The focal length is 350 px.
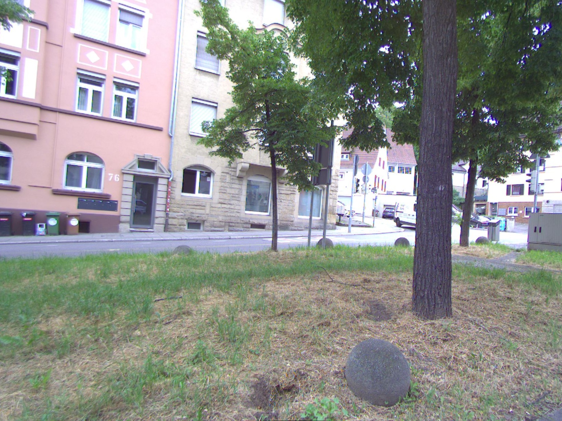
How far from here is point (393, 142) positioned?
248 inches

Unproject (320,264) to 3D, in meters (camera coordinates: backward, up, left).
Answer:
(-6.24, -0.95, -0.71)

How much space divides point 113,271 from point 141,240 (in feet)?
27.1

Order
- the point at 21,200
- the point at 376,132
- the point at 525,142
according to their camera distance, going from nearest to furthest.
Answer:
the point at 376,132 < the point at 525,142 < the point at 21,200

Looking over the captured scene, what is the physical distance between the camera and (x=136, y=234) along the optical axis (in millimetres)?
14765

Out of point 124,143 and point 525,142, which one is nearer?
point 525,142

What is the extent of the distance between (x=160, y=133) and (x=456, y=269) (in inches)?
576

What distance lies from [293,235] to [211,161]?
5.63m

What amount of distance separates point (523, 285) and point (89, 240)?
13.5 meters

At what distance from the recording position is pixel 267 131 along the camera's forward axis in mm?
8083

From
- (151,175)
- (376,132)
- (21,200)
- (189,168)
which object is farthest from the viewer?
(189,168)

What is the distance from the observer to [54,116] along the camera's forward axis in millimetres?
15008

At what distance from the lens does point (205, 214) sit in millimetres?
17954

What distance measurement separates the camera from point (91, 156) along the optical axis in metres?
19.4

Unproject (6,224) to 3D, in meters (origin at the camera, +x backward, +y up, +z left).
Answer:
(-14.05, -0.54, 10.65)

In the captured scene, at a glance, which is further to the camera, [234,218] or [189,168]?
[189,168]

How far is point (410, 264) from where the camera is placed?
4.02 metres

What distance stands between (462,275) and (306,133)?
4.28 metres

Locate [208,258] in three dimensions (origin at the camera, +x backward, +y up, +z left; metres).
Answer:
(-7.09, -0.94, 1.45)

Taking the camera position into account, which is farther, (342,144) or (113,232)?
(113,232)

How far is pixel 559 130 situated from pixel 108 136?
5188 centimetres

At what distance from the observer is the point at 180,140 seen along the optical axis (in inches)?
682

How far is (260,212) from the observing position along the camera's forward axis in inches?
775
